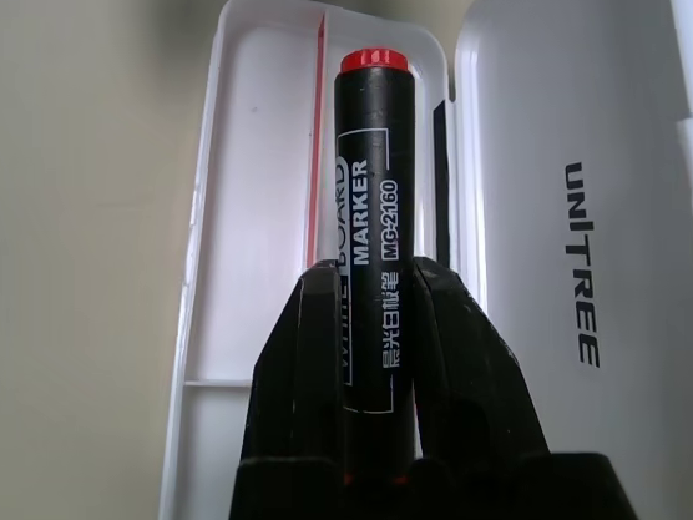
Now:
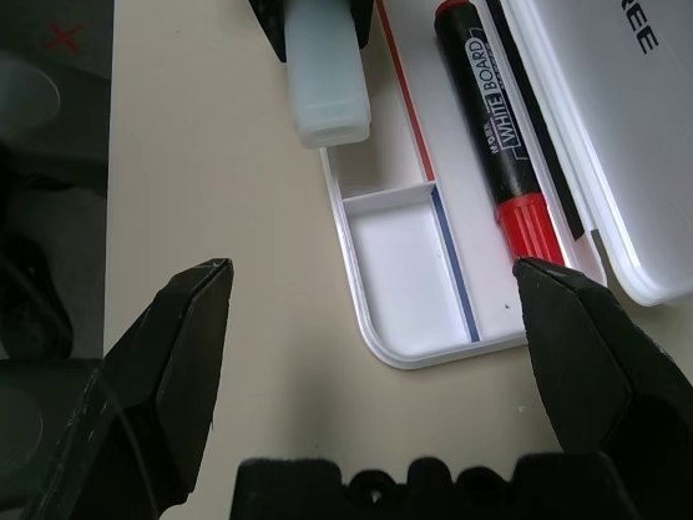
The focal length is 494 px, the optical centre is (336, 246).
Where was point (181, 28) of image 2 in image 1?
[56, 48]
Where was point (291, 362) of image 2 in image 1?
out of view
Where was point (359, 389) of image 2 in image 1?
out of view
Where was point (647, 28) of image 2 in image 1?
[593, 339]
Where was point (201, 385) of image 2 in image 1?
on the gripper
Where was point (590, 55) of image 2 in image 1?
[523, 304]
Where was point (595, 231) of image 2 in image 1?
hidden
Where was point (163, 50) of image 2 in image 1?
[20, 71]
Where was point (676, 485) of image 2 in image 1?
on the gripper
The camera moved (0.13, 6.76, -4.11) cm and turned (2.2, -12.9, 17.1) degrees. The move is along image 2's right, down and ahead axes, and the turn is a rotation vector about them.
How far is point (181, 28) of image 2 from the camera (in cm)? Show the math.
Same point in image 1: (56, 48)
Lens distortion: small
With the camera's turn undone = (56, 48) rotated by (-2.2, 12.9, -17.1) degrees = (153, 153)
Disparity in y = 153 - 28 = 125 px
Pixels from centre = 153 - 246 = -93 px
Depth = (focal length * move down - pixels from centre * move ahead) / disparity = (494 * 6.76 - (-93) * (-4.11)) / 125 = (3339.44 - 382.23) / 125 = 2957.21 / 125 = 23.7 cm
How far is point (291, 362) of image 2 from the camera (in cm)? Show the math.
Same point in image 1: out of view, so can't triangulate
Estimated depth ≈ 18.3 cm
